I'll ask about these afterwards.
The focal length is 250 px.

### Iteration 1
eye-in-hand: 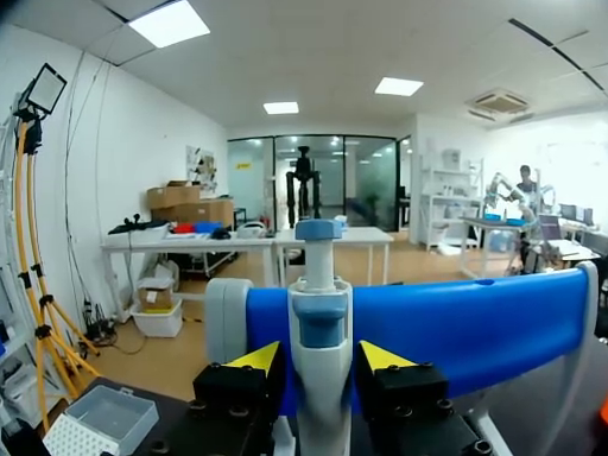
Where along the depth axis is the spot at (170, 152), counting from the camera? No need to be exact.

Its depth is about 3.2 m.

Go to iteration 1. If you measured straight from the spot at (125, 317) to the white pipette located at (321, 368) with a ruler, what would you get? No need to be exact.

That's roughly 2.5 m.


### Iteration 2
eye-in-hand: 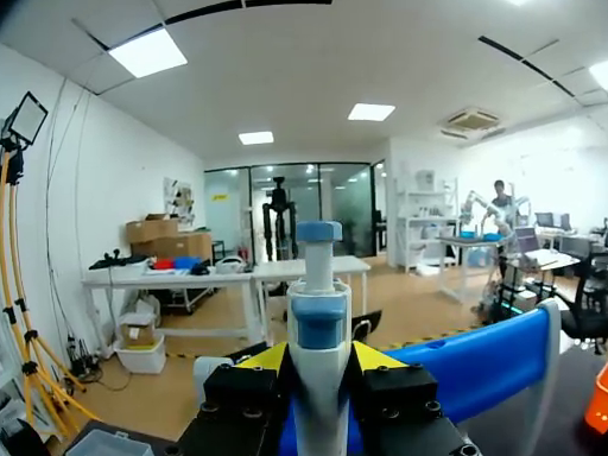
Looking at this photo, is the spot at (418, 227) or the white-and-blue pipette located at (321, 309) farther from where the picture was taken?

Farther: the spot at (418, 227)

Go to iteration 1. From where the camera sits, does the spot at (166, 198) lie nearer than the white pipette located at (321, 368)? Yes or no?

No.

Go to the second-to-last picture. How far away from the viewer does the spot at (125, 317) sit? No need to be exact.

The camera is 1.8 m from the spot at (125, 317).

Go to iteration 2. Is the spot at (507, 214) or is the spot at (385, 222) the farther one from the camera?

That would be the spot at (385, 222).

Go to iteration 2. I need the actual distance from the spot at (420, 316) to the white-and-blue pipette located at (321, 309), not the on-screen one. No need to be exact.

approx 2.7 m

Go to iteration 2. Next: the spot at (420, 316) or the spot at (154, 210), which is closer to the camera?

The nearer one is the spot at (420, 316).

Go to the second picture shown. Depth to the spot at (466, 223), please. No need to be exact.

Estimated at 2.5 m.

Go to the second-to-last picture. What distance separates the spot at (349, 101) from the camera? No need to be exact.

That's 4.0 m.

